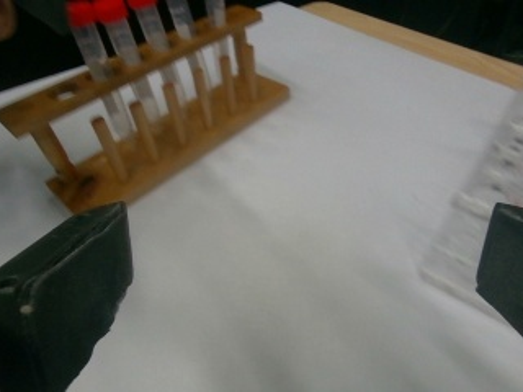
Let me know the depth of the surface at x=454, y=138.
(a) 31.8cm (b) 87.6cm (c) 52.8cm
a
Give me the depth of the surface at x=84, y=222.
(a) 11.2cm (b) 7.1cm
b
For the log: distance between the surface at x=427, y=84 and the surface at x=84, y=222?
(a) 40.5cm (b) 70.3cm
a
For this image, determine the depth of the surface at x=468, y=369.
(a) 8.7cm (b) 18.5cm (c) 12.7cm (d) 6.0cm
b
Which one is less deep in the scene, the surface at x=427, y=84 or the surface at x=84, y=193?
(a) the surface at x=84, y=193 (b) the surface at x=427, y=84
a
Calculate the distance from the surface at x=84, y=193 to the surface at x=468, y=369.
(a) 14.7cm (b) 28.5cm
b
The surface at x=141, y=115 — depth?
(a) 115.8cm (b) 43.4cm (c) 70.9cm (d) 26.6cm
d
